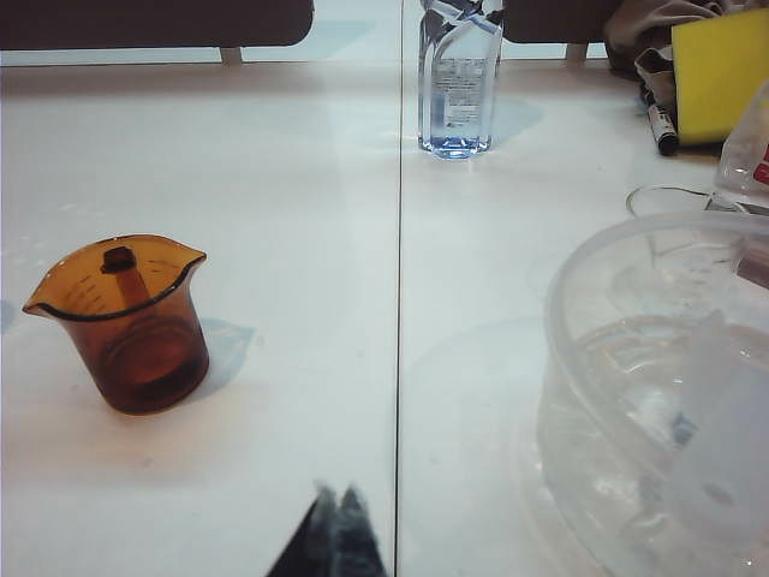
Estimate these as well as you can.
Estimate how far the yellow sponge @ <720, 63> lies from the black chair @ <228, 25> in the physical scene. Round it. ~19 inches
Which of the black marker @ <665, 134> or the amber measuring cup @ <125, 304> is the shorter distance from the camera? The amber measuring cup is nearer.
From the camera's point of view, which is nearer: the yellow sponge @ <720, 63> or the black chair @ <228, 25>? The yellow sponge is closest.
